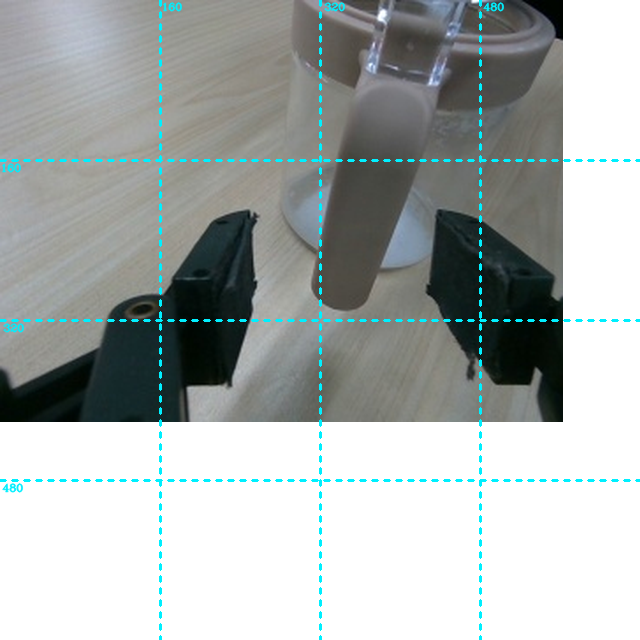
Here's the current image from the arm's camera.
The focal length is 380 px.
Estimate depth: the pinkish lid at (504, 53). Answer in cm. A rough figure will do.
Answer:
The distance between the camera and the pinkish lid at (504, 53) comes out to 9 cm.
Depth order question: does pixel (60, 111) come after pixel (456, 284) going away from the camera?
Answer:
yes
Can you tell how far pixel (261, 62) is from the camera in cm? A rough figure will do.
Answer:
The range from the camera to pixel (261, 62) is 29 cm.
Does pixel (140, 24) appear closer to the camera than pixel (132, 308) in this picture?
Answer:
no
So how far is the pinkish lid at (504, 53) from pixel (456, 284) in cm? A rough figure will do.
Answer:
Going straight from the pinkish lid at (504, 53) to pixel (456, 284) covers 6 cm.
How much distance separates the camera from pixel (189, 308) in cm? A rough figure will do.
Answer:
From the viewpoint of this photo, pixel (189, 308) is 7 cm away.
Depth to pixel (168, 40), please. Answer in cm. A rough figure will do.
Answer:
Pixel (168, 40) lies at roughly 30 cm from the camera.
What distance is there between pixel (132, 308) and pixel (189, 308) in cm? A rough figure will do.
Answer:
A string stretched from pixel (132, 308) to pixel (189, 308) would measure 1 cm.
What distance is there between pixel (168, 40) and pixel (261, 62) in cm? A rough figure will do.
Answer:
The distance from pixel (168, 40) to pixel (261, 62) is 8 cm.
